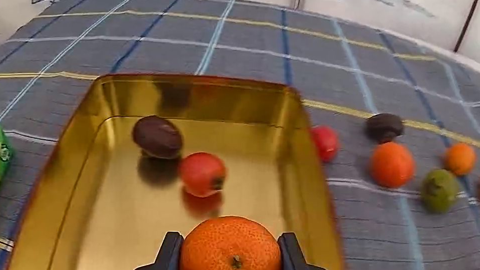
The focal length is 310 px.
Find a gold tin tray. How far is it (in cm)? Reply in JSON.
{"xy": [98, 219], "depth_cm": 20.2}
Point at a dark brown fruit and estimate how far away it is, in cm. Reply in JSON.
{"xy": [157, 135], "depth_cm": 22.3}
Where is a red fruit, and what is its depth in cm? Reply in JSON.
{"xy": [204, 171], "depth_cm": 20.7}
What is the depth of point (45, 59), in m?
0.351
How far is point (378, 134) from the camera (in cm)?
28.2
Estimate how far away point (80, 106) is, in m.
0.210
